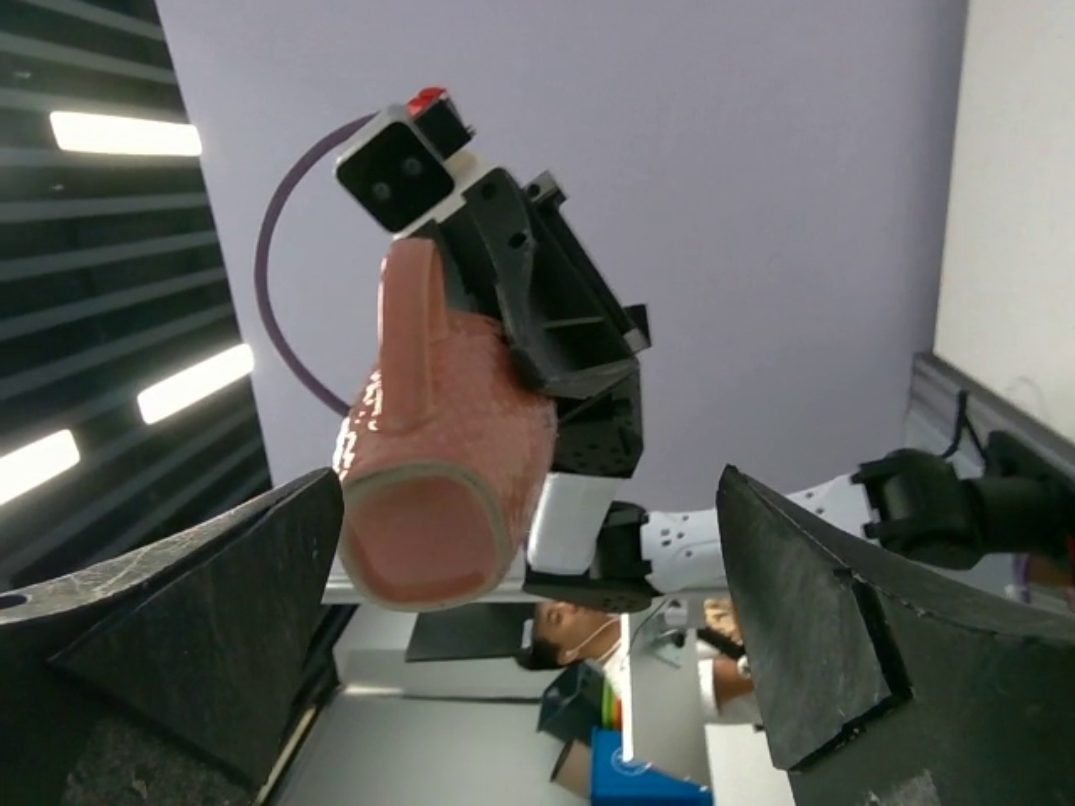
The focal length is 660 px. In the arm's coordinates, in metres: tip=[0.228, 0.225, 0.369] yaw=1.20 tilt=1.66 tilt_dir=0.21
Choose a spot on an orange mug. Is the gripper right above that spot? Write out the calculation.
Orange mug: pixel (442, 460)
Where the gripper would land: (527, 481)
Offset right in the picture ≈ 0.001 m
Offset up in the picture ≈ -0.005 m, ignoring height (the point only appears above the landing spot because of the viewpoint)
Picture right, in the arm's axes = (cos(yaw), sin(yaw)) = (cos(1.20), sin(1.20)) = (0.362, 0.932)
Picture up, in the arm's axes = (-sin(yaw), cos(yaw)) = (-0.932, 0.362)
Move = offset right × picture right + offset up × picture up = 0.001 × (0.362, 0.932) + (-0.005) × (-0.932, 0.362) = (0.005, -0.001) m
New position = tip + move = (0.228, 0.225) + (0.005, -0.001) = (0.233, 0.224) m
Distance to move = √(0.005² + (-0.001)²) = 0.005 m
Lined up (within 0.02 m)? 0.005 < 0.02, so yes
